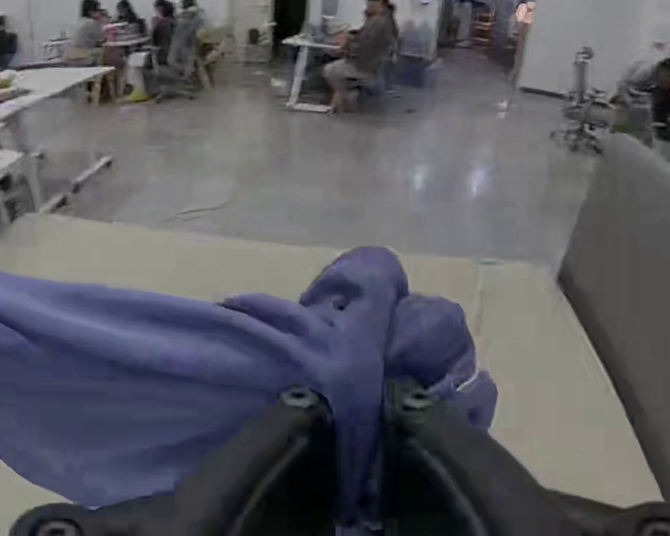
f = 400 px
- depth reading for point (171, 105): 13.5 feet
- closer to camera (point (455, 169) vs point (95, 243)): Point (95, 243)
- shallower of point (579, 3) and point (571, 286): Point (571, 286)
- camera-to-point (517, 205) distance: 9.2 feet
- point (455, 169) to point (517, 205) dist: 2.2 feet
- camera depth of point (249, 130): 11.7 feet
